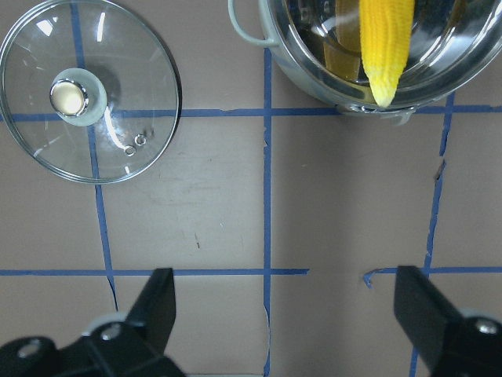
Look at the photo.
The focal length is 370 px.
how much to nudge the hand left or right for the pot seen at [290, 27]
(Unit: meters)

Roughly 0.013 meters to the right for the pot seen at [290, 27].

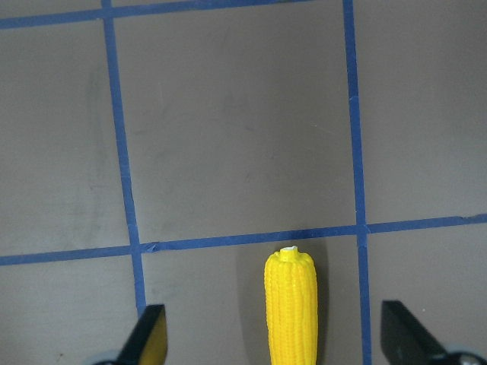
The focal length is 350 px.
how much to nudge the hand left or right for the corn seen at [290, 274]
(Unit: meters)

Roughly 0.028 meters to the right for the corn seen at [290, 274].

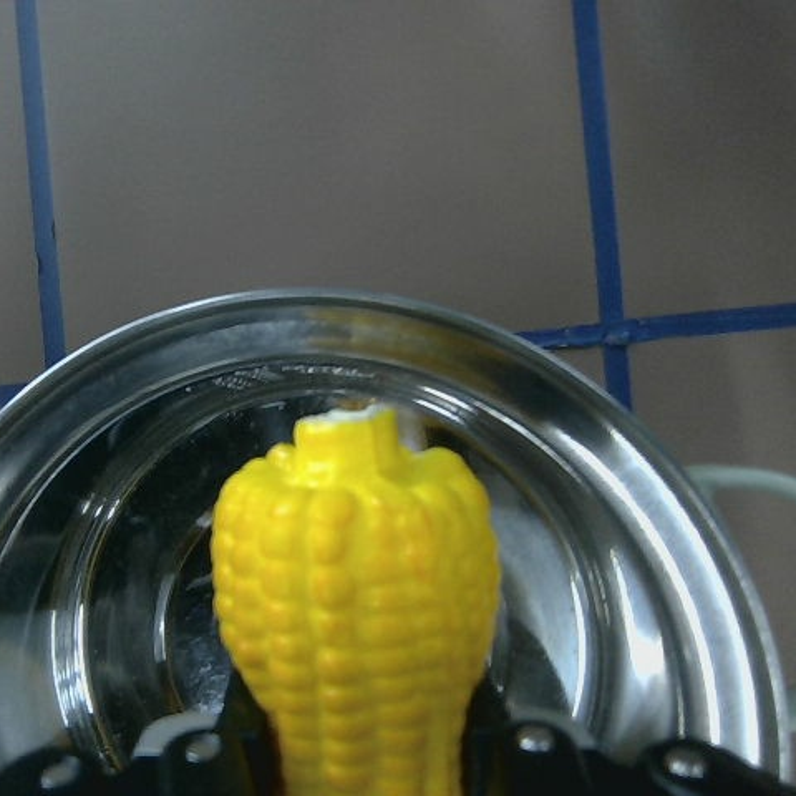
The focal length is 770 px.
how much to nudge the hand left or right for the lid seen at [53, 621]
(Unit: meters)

Roughly 0.095 meters to the left for the lid seen at [53, 621].

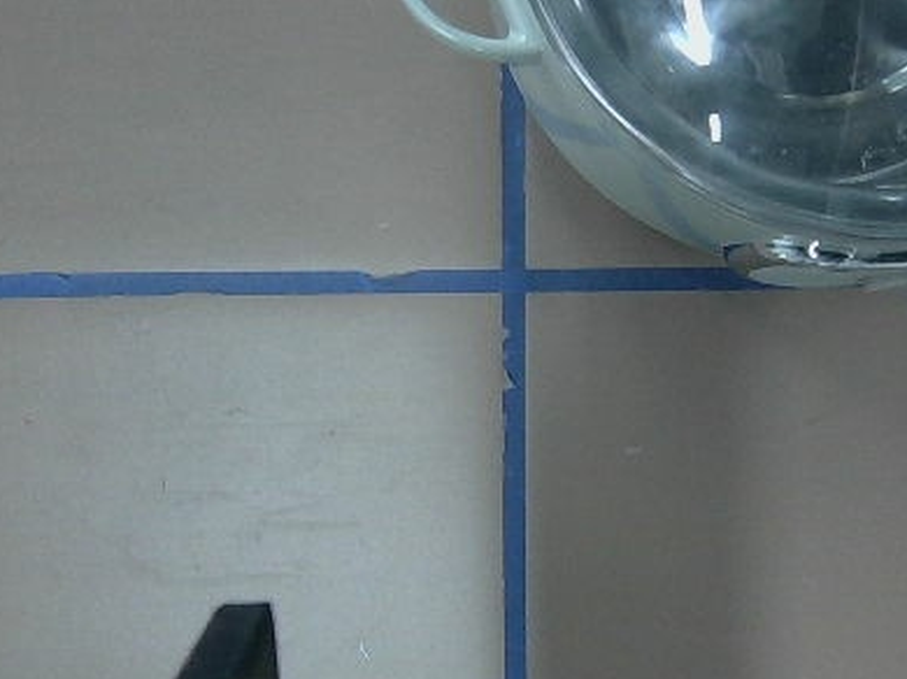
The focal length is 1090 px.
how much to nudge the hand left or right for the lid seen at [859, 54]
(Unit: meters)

Roughly 0.098 meters to the right for the lid seen at [859, 54].

